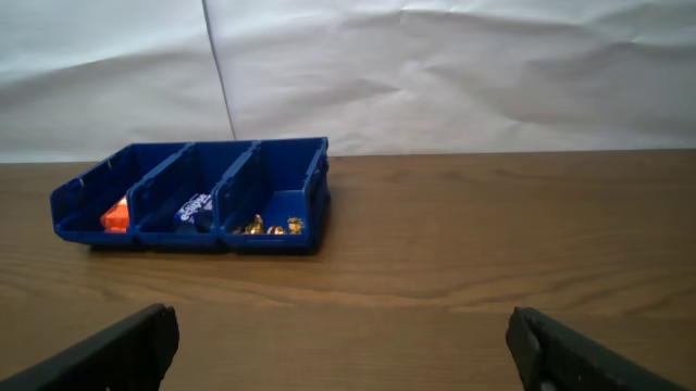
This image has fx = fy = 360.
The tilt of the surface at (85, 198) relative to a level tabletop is 88 deg.
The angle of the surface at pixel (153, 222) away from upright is 6 deg.
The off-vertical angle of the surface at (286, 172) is 4 deg.
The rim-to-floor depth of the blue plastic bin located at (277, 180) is 78 mm.
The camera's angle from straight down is 61 deg.
